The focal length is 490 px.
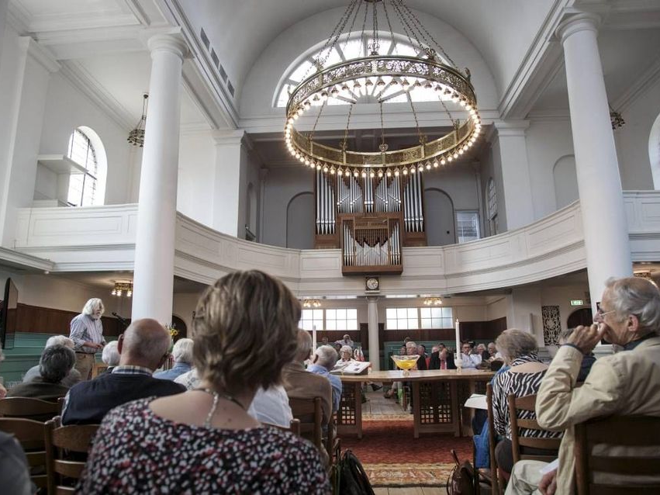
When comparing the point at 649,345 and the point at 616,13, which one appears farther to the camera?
the point at 616,13

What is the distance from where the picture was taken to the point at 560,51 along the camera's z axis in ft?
30.1

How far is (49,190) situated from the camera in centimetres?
970

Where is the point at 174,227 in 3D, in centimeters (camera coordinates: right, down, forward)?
(-254, -32, 810)

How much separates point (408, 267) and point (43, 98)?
852 cm

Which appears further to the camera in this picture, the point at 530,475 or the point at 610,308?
the point at 530,475

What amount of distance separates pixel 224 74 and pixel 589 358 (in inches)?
397

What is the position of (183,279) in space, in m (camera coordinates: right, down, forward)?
(-2.99, 0.66, 10.10)

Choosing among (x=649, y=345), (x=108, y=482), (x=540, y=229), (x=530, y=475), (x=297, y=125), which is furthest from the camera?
(x=297, y=125)

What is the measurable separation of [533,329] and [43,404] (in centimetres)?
1091

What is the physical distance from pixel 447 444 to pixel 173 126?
6267 millimetres

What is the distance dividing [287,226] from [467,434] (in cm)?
970

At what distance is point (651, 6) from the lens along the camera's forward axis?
8066 mm

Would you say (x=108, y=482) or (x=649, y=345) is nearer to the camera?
(x=108, y=482)

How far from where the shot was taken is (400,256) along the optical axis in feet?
39.2

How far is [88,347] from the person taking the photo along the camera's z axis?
18.7 ft

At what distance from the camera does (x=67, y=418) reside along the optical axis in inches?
81.2

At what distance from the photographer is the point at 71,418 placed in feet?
6.71

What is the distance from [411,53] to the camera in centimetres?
1275

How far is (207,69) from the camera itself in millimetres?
10065

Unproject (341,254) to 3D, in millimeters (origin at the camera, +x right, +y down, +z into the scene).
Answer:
(289, 164, 12242)

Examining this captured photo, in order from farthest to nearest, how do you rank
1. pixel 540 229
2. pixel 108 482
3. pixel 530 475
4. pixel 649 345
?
pixel 540 229, pixel 530 475, pixel 649 345, pixel 108 482

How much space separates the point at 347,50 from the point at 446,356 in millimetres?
8183
